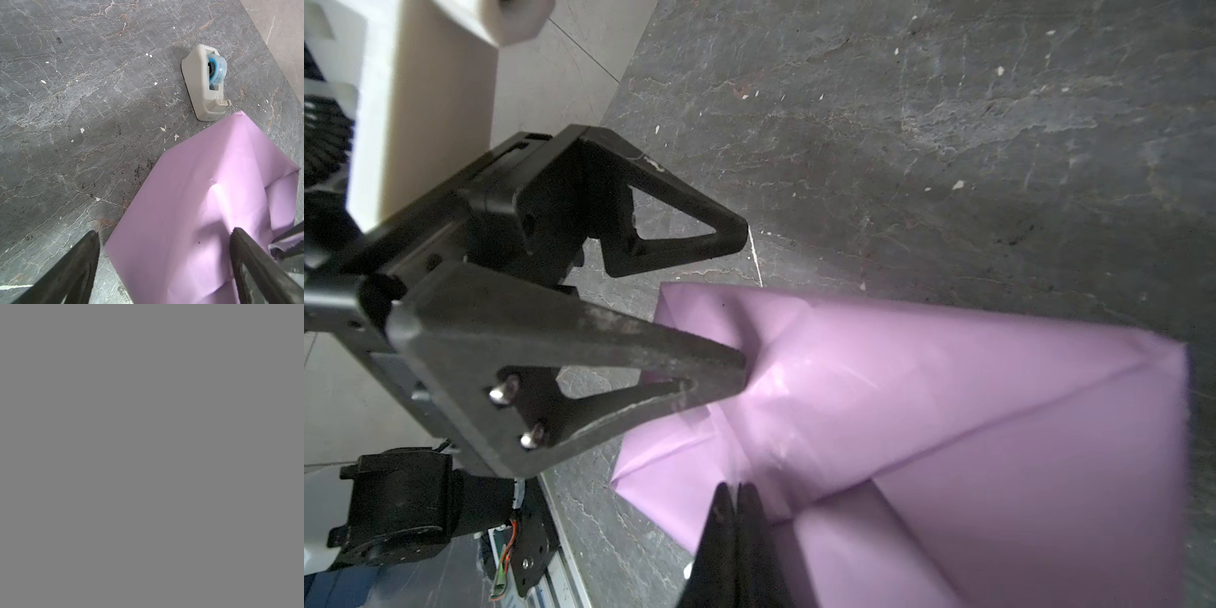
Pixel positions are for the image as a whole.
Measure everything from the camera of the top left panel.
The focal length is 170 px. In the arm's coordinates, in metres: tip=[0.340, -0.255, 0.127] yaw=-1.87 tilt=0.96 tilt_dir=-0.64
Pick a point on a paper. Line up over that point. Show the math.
Paper: pixel (185, 197)
Going straight down, the gripper lands at: (163, 242)
Gap right in the image ≈ 0.015 m
Gap up in the image ≈ 0.023 m
Image right, in the arm's axes = (cos(yaw), sin(yaw)) = (cos(-1.87), sin(-1.87)) = (-0.295, -0.956)
Image up, in the arm's axes = (-sin(yaw), cos(yaw)) = (0.956, -0.295)
Move = gap right × image right + gap up × image up = 0.015 × (-0.295, -0.956) + 0.023 × (0.956, -0.295) = (0.018, -0.021) m
Goal = tip + move = (0.340, -0.255) + (0.018, -0.021) = (0.358, -0.276) m
Length of the move = √(0.018² + (-0.021)²) = 0.028 m
Already lined up (within 0.02 m)? 0.028 ≥ 0.02, so no
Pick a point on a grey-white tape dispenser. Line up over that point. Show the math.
Grey-white tape dispenser: pixel (201, 84)
Going straight down, the gripper lands at: (163, 242)
Gap right in the image ≈ 0.108 m
Gap up in the image ≈ 0.208 m
Image right, in the arm's axes = (cos(yaw), sin(yaw)) = (cos(-1.87), sin(-1.87)) = (-0.295, -0.956)
Image up, in the arm's axes = (-sin(yaw), cos(yaw)) = (0.956, -0.295)
Move = gap right × image right + gap up × image up = 0.108 × (-0.295, -0.956) + 0.208 × (0.956, -0.295) = (0.167, -0.165) m
Goal = tip + move = (0.340, -0.255) + (0.167, -0.165) = (0.507, -0.420) m
Length of the move = √(0.167² + (-0.165)²) = 0.235 m
Already lined up (within 0.02 m)? 0.235 ≥ 0.02, so no
